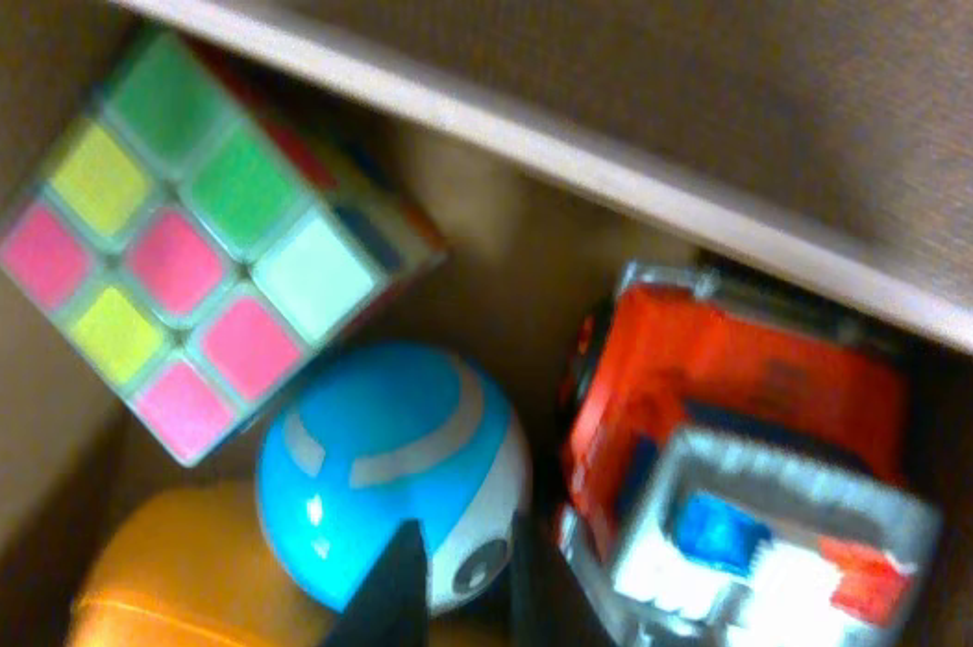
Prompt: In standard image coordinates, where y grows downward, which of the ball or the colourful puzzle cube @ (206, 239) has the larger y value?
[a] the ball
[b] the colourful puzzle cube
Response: [a] the ball

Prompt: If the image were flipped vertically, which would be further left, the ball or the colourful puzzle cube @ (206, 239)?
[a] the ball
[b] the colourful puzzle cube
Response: [b] the colourful puzzle cube

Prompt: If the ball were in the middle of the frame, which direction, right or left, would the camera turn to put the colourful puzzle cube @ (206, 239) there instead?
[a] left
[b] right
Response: [a] left

